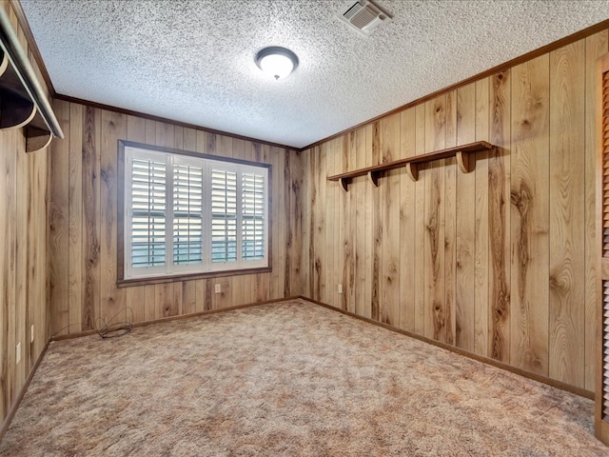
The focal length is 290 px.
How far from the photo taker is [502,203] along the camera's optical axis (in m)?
2.37

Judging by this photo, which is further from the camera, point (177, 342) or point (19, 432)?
point (177, 342)

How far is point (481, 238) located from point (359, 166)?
5.59 feet

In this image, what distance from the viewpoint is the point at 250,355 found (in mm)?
2562

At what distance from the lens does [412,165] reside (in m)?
2.96

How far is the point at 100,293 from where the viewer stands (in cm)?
312

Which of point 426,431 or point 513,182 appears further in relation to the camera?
point 513,182

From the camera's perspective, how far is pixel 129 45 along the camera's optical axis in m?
2.11

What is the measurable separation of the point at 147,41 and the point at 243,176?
2164 millimetres

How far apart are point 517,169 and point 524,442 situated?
1.84m

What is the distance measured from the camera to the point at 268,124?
12.0 feet

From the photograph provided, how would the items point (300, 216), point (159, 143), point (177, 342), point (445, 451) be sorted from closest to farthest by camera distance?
point (445, 451), point (177, 342), point (159, 143), point (300, 216)

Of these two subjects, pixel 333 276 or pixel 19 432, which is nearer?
pixel 19 432

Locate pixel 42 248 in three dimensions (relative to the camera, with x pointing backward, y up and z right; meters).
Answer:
(-2.56, -0.17, -2.33)

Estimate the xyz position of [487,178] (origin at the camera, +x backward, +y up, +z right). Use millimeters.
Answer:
(-2461, 425, 1560)

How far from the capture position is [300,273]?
4.68 meters

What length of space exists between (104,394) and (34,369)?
0.79 metres

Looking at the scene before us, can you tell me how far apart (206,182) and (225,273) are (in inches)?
49.4

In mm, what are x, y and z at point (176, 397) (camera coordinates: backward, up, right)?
(-1913, -1118, -847)

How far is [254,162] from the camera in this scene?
4.23m

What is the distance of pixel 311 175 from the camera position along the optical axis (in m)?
4.49

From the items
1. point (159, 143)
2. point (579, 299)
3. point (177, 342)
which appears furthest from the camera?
point (159, 143)

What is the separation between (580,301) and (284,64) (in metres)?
2.70
